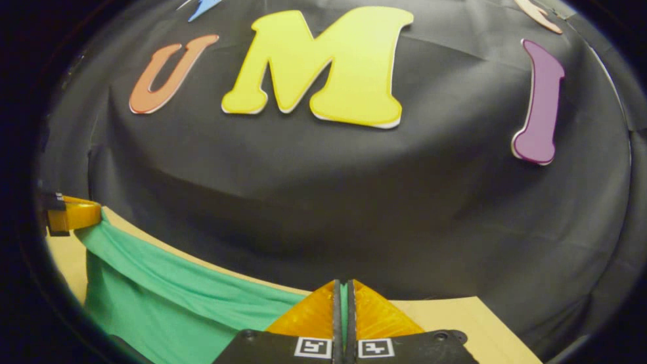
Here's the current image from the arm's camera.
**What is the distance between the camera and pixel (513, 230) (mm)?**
Around 268 mm.

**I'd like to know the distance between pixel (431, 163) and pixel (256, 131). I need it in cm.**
Around 29.3 cm.

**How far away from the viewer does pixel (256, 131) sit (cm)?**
Around 34.2 cm.

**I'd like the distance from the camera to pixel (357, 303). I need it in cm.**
Around 10.0 cm.

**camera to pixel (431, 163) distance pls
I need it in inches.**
Around 11.3 in.

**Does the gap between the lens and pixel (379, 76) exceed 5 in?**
Yep.

